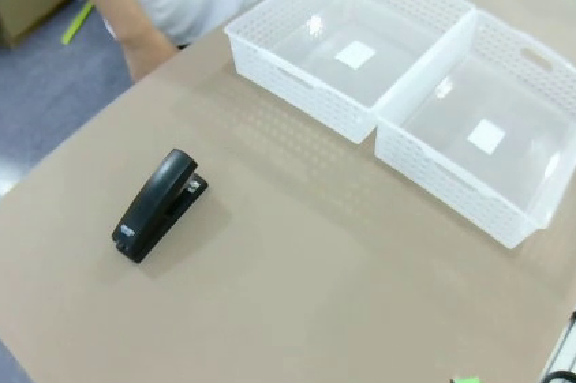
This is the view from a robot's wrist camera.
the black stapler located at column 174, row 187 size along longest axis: 11.7 cm.
